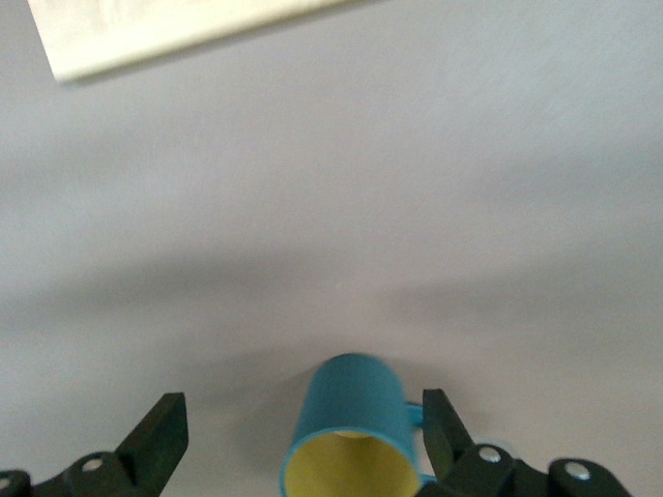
Query: Which object, the point at x=4, y=342 or the point at x=329, y=68, has more distance to the camera?
Result: the point at x=4, y=342
Query: Which object, the point at x=213, y=481 or the point at x=277, y=196, has more distance to the camera?
Result: the point at x=213, y=481
Query: Which object, the point at x=401, y=419 or the point at x=325, y=223, has more distance to the camera?
Result: the point at x=325, y=223
